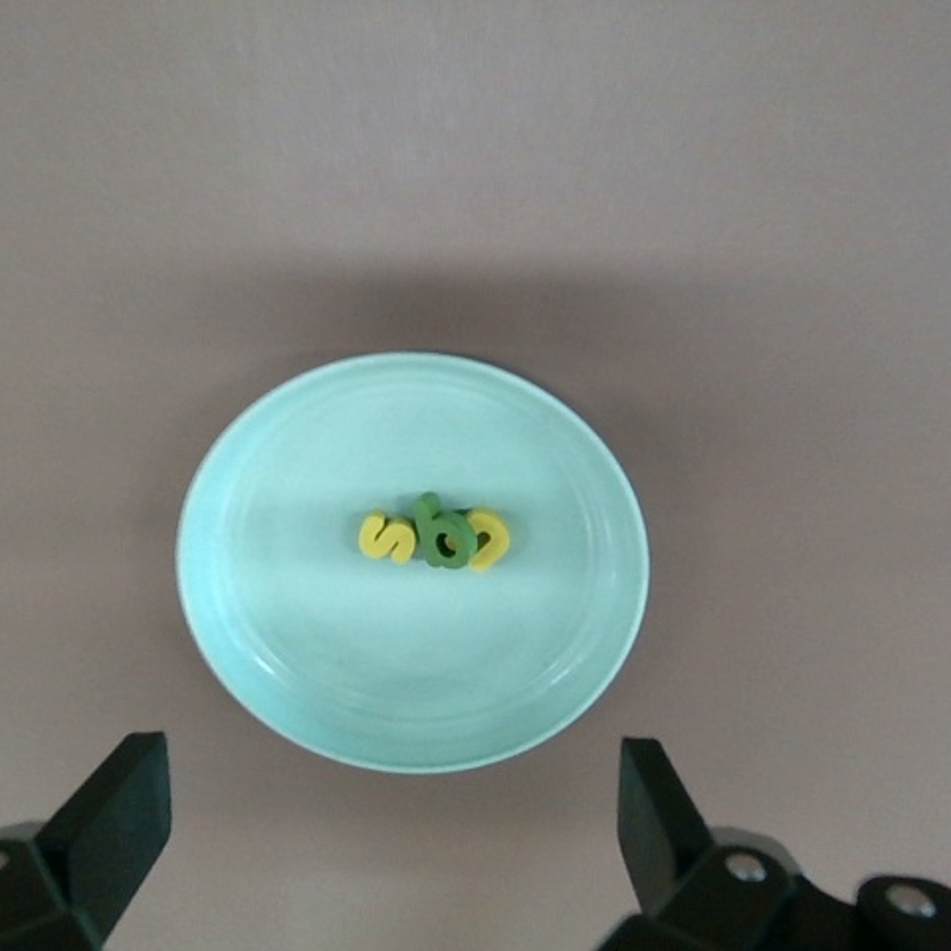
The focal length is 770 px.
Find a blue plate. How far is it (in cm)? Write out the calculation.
Location: (401, 668)
Edge pixels: (179, 562), (646, 562)
Size in the image = 646 − 179 = 467 px
True size ≈ 19.8 cm
Depth = focal length × true size / size in the image = 770 × 19.8 / 467 = 32.6 cm
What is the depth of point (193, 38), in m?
0.279
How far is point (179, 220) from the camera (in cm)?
30.1
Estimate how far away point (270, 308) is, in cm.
31.2
